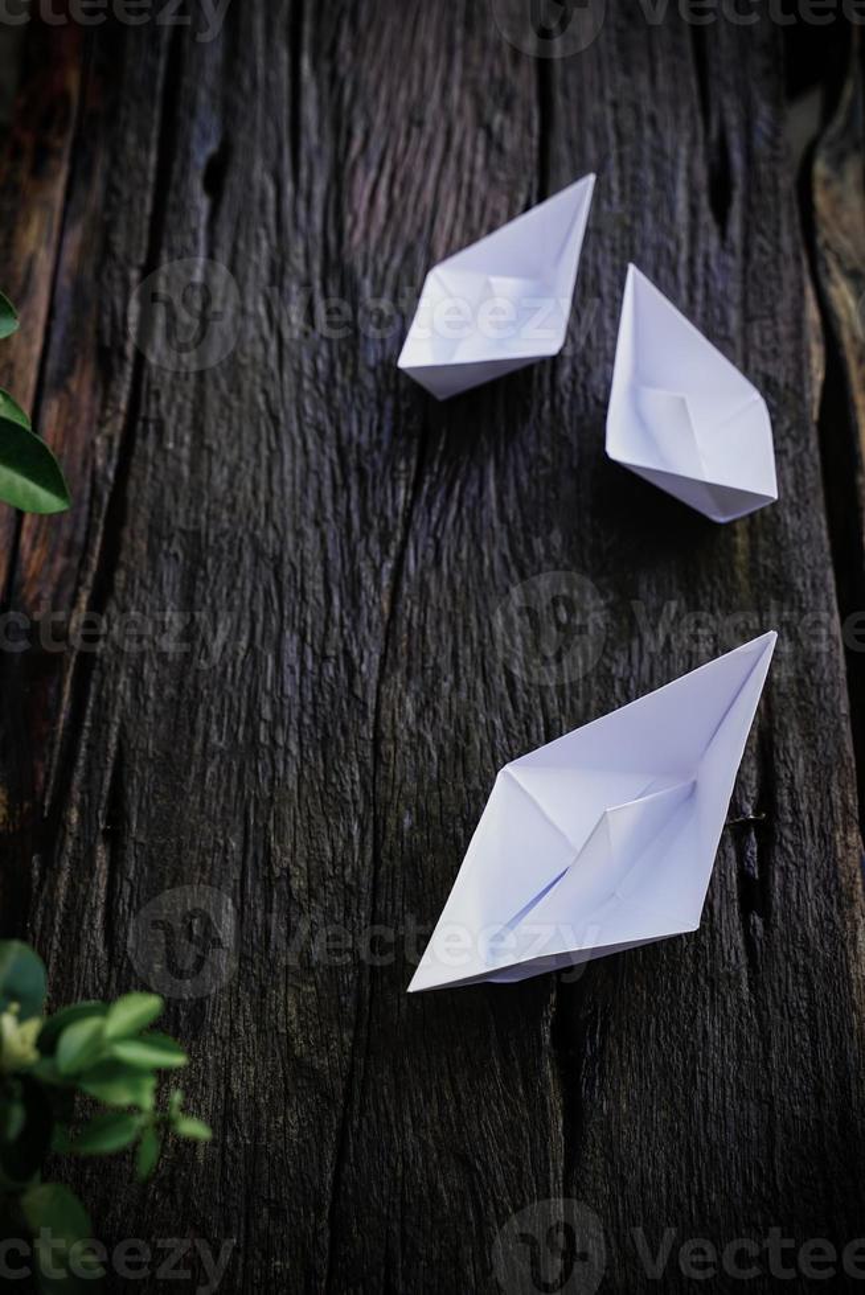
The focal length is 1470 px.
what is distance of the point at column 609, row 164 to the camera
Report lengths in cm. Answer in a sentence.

The camera is separated from the point at column 609, row 164 by 55.4 centimeters.

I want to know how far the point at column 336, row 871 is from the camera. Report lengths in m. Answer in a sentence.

The point at column 336, row 871 sits 0.456 meters from the camera.

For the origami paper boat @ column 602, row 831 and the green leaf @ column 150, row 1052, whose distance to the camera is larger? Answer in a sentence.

Between the origami paper boat @ column 602, row 831 and the green leaf @ column 150, row 1052, the one lying at greater depth is the origami paper boat.

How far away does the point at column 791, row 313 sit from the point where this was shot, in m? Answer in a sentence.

The point at column 791, row 313 has a depth from the camera of 0.532 meters.

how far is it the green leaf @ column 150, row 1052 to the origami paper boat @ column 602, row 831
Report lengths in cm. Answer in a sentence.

Taking depth into account, the green leaf @ column 150, row 1052 and the origami paper boat @ column 602, row 831 are 14.2 centimeters apart.

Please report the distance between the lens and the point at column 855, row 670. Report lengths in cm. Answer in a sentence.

The distance between the lens and the point at column 855, row 670 is 49.5 centimeters.

